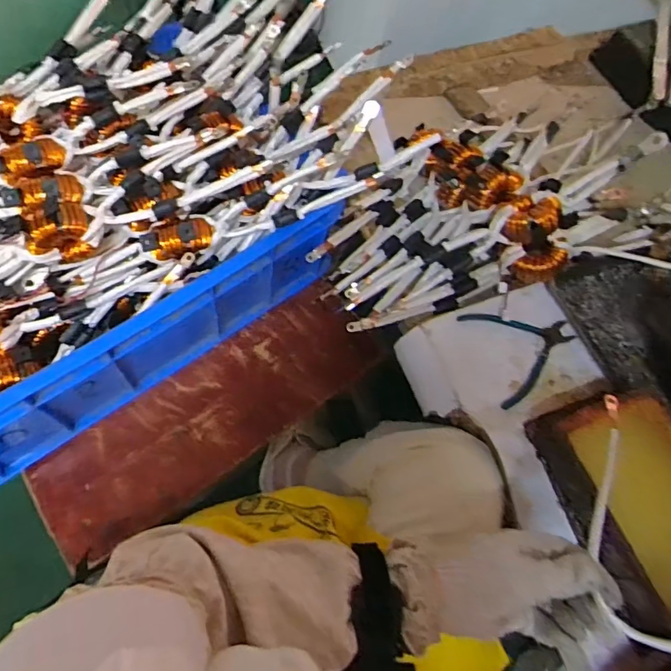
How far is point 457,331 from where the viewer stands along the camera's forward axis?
2.190 feet

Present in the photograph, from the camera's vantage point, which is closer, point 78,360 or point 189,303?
point 78,360

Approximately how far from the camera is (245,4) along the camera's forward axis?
657 mm

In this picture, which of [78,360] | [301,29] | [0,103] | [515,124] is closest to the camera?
[78,360]

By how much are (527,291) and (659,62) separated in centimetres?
50.9

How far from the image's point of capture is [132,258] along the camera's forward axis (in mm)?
603

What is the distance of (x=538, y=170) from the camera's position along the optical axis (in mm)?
800

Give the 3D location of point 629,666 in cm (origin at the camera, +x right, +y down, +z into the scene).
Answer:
(27.6, 30.9, 52.5)

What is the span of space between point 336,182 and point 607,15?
1023mm

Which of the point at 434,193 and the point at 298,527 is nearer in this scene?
the point at 298,527

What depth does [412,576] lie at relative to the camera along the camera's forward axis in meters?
0.388

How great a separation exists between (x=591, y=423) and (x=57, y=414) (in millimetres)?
640

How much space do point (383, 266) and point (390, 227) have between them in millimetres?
75

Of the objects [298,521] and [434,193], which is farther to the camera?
[434,193]

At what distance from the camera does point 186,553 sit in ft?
1.161

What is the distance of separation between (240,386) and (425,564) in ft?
1.331

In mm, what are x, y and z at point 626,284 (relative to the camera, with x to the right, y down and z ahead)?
(402, -74, 723)

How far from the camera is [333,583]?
37.7cm

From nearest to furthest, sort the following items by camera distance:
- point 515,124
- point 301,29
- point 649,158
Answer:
point 301,29, point 515,124, point 649,158

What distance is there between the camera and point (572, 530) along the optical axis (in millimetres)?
582

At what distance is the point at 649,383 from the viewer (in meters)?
0.676

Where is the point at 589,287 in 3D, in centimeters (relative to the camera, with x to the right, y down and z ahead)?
(35.6, -7.1, 72.8)

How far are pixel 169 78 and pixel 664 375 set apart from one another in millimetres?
761
